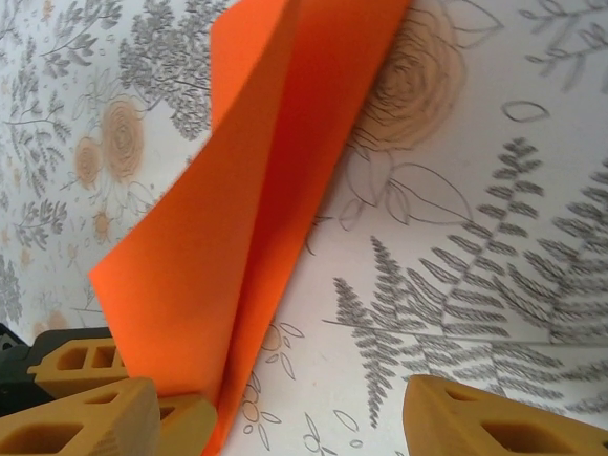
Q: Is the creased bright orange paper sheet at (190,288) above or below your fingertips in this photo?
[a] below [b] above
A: b
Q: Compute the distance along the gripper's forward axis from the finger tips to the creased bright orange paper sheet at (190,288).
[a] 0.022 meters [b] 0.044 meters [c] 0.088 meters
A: a
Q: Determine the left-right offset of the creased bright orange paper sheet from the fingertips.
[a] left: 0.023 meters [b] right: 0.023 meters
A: a
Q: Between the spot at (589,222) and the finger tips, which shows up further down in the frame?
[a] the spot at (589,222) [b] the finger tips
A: b
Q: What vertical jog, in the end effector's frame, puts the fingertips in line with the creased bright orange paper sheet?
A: Up: 0.015 meters.
